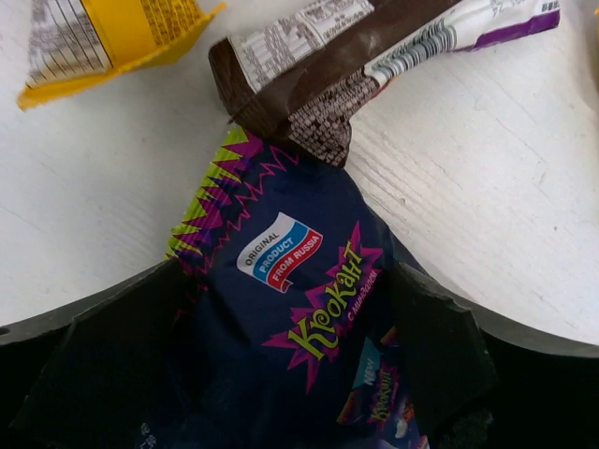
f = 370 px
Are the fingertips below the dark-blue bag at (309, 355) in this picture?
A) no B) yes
A) no
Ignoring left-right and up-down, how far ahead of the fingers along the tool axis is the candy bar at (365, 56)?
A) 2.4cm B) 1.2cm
A) 2.4cm
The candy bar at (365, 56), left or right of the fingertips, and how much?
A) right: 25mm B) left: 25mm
A) right: 25mm
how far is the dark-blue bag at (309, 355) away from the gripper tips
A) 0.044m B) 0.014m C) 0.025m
A) 0.044m
